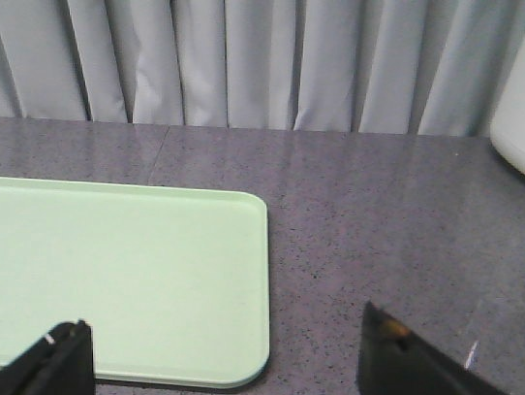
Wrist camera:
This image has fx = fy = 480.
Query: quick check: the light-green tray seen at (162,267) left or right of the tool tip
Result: left
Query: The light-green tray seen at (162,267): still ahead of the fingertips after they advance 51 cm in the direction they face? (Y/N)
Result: N
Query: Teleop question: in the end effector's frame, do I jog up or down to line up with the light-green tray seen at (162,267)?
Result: down
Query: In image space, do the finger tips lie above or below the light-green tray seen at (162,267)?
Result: below
